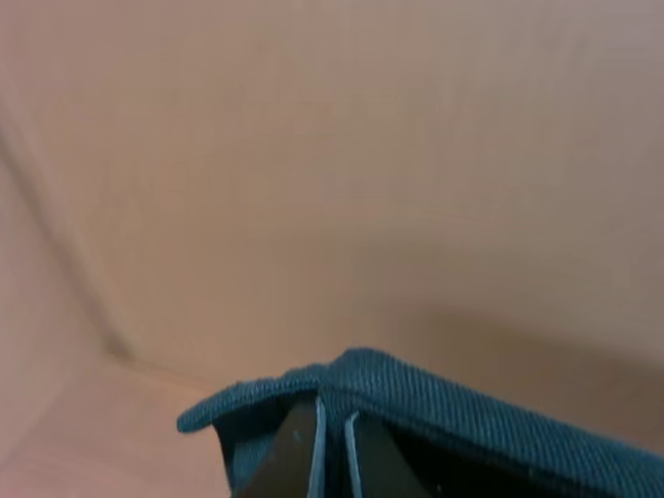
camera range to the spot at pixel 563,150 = 28.7 centimeters
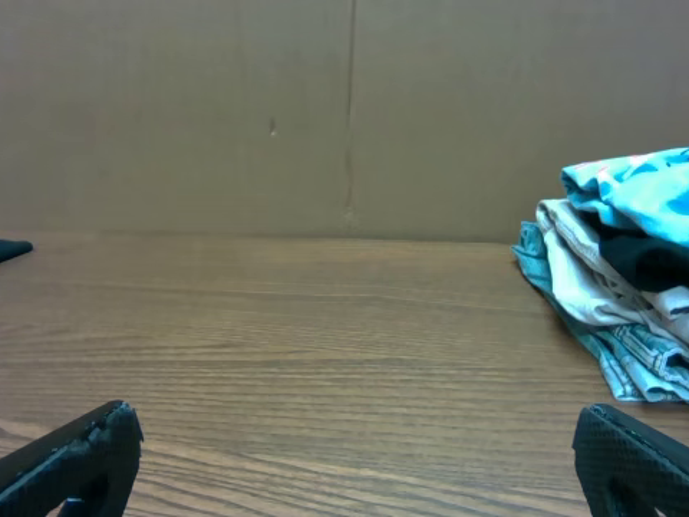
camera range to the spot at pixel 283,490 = 29.7 centimeters
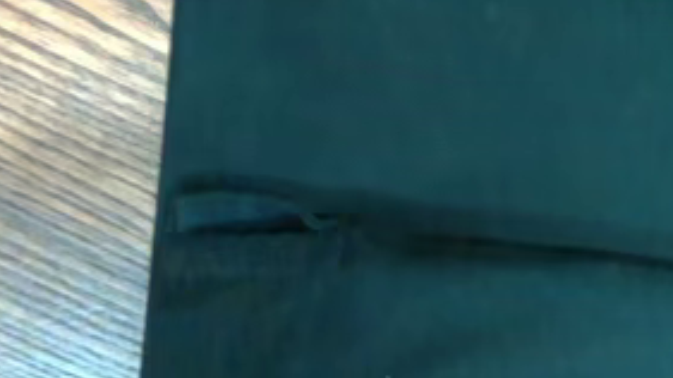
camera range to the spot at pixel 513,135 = 19.4 centimeters
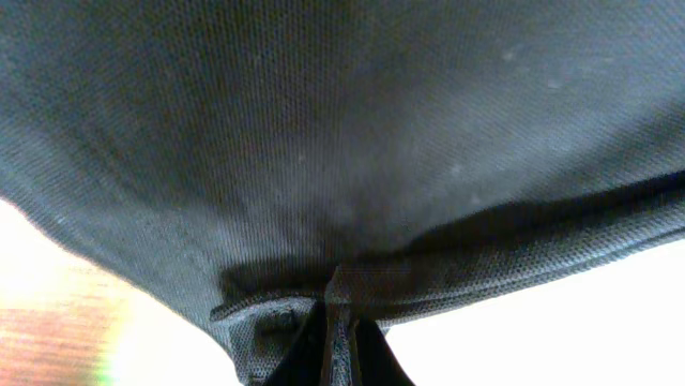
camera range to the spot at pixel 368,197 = 9.5 centimeters
